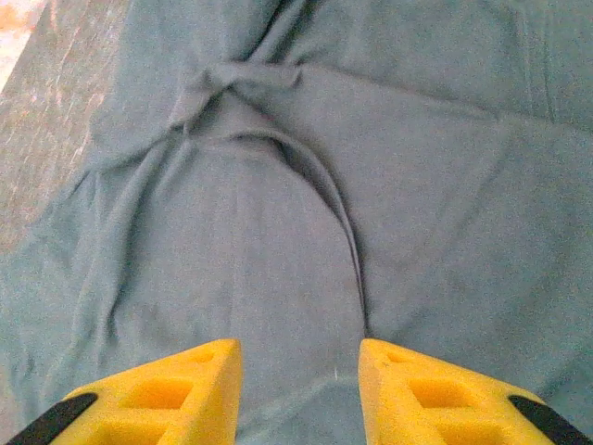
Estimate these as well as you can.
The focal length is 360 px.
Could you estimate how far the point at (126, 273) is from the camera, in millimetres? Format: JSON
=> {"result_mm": 301}
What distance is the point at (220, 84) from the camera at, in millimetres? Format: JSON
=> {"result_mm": 233}
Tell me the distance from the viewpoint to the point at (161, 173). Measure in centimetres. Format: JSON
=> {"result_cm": 27.0}
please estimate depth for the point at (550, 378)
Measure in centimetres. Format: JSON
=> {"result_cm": 14.9}
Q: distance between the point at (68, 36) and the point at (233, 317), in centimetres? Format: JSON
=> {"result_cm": 29.6}
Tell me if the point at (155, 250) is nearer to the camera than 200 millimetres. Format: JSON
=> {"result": false}
